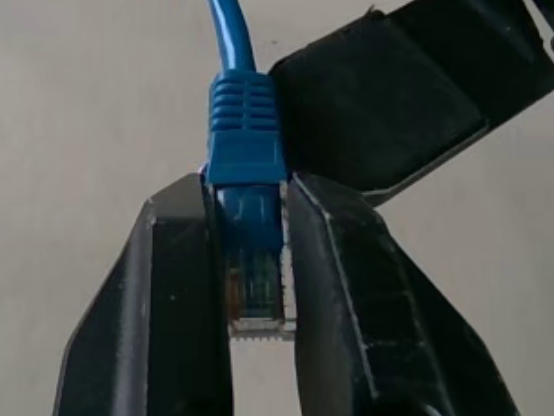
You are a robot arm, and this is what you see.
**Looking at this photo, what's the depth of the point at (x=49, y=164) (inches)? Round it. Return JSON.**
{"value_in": 7}

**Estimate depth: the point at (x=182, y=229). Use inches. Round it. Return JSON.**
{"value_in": 3}

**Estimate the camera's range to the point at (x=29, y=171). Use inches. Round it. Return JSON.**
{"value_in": 7}

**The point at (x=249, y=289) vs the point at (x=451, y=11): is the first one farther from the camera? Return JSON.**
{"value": false}

